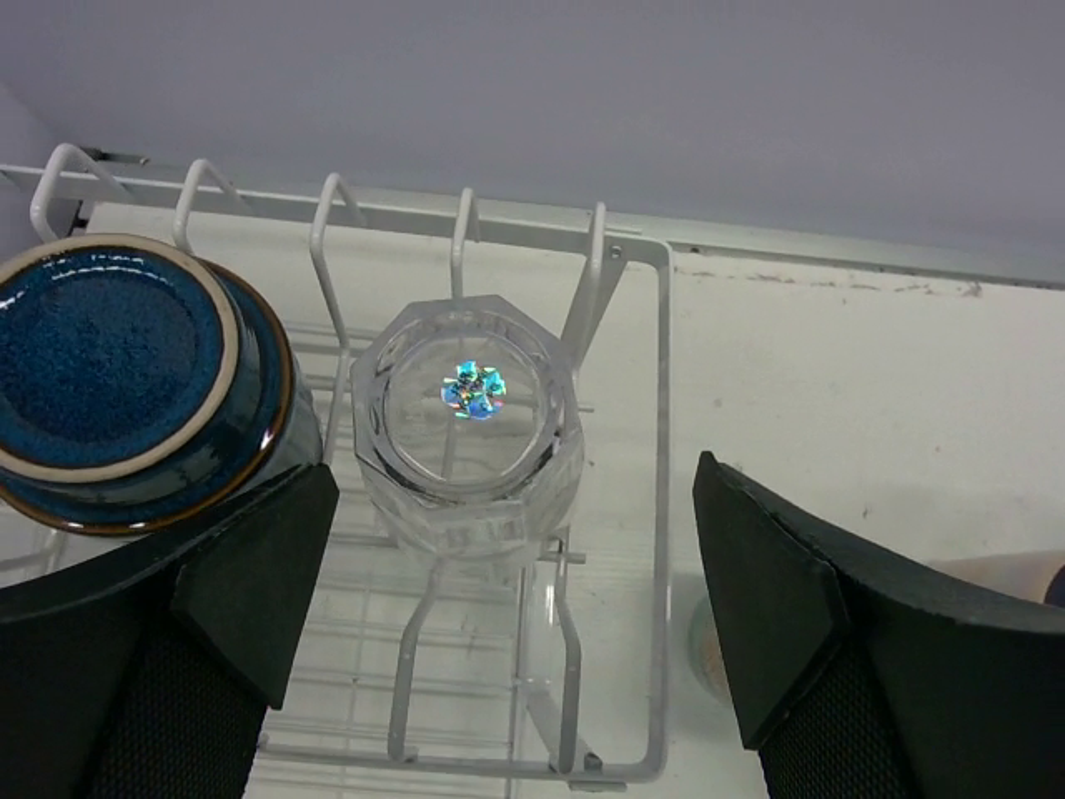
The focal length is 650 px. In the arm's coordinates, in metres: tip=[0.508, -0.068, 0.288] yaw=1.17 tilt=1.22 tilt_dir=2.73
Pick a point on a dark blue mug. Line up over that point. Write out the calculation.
Dark blue mug: at (118, 380)
Spot straight below the gripper: (507, 511)
Offset right in the picture ≈ -0.073 m
Offset up in the picture ≈ 0.017 m
Picture right, in the arm's axes = (cos(yaw), sin(yaw)) = (cos(1.17), sin(1.17)) = (0.390, 0.921)
Picture up, in the arm's axes = (-sin(yaw), cos(yaw)) = (-0.921, 0.390)
Move = offset right × picture right + offset up × picture up = -0.073 × (0.390, 0.921) + 0.017 × (-0.921, 0.390) = (-0.044, -0.061) m
Target = tip + move = (0.508, -0.068) + (-0.044, -0.061) = (0.464, -0.129) m
Distance to move = √((-0.044)² + (-0.061)²) = 0.075 m
Already lined up (within 0.02 m)? 0.075 ≥ 0.02, so no
